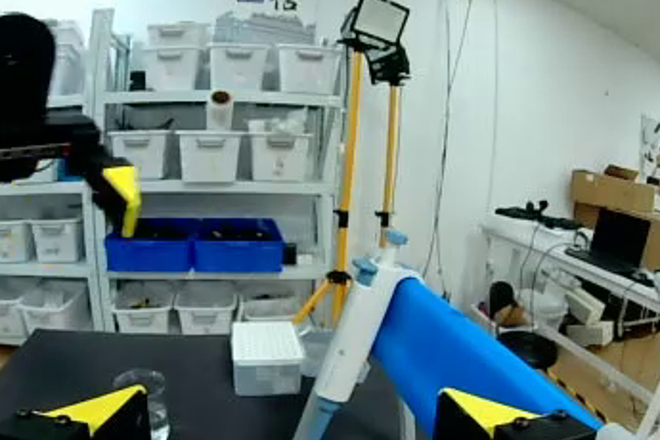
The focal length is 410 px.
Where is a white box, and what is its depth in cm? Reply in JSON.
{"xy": [270, 360], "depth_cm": 57.1}
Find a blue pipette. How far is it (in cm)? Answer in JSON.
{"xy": [345, 349], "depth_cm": 30.4}
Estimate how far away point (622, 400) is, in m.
1.590
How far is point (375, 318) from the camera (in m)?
0.298
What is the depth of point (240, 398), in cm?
57.0
